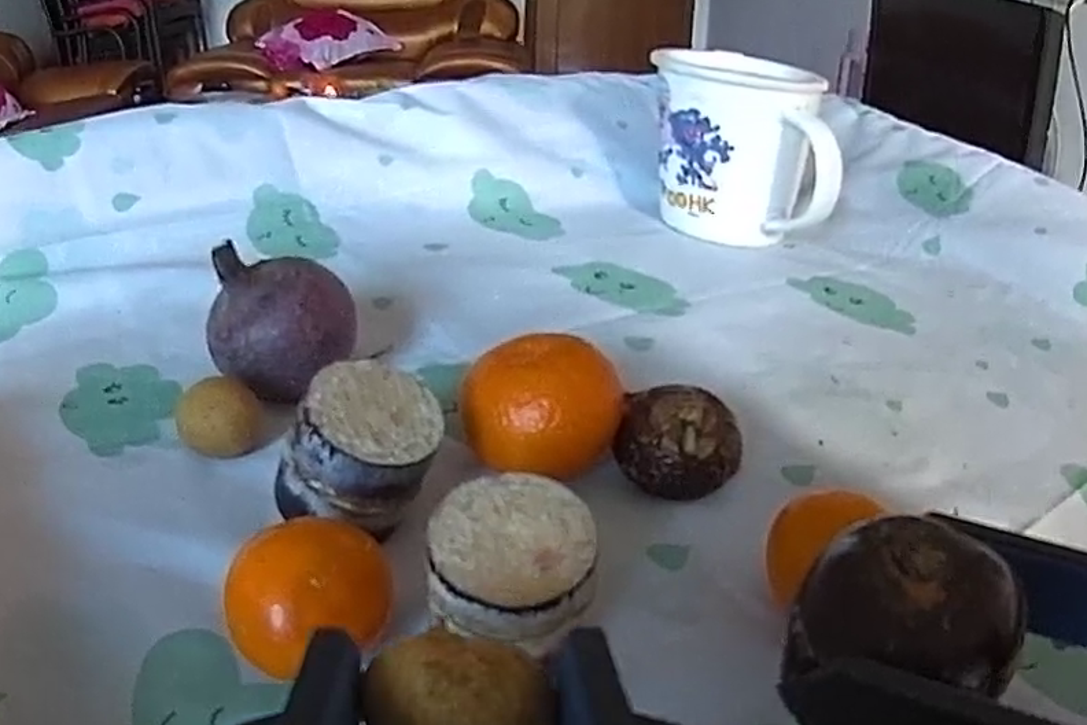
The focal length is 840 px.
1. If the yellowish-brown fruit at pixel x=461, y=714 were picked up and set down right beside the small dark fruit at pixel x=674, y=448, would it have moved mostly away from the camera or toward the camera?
Away from the camera.
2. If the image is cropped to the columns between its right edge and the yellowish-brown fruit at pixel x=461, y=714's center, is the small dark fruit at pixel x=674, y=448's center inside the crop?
Yes.
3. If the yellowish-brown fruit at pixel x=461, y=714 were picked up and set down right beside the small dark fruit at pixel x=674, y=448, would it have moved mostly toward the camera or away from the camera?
Away from the camera.
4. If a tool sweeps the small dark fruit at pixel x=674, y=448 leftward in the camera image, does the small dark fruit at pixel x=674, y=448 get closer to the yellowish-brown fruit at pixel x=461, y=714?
Yes.
